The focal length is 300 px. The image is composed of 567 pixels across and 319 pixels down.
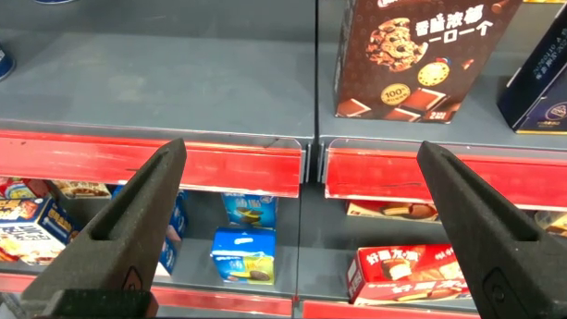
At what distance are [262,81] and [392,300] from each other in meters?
0.451

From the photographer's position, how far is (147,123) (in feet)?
0.801

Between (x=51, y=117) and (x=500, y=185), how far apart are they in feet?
1.189

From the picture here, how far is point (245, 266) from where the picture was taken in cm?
49.5

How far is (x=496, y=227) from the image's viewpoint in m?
0.081

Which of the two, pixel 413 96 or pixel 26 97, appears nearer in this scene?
pixel 413 96

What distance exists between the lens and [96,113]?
25.1cm

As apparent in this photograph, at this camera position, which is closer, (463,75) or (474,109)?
(463,75)

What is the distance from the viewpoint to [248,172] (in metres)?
0.241

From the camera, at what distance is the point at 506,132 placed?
0.237 meters

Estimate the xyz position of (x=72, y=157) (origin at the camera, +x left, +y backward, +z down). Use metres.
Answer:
(0.171, -0.243, -0.001)

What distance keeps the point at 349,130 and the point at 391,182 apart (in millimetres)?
52

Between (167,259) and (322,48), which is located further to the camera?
(167,259)

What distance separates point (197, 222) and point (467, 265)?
58.5 cm

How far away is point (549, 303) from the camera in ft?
0.208

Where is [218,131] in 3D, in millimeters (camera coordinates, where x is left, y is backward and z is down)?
(51, -239, -22)

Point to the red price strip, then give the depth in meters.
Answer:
(219, 164), 0.239 meters

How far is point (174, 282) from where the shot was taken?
0.551 meters
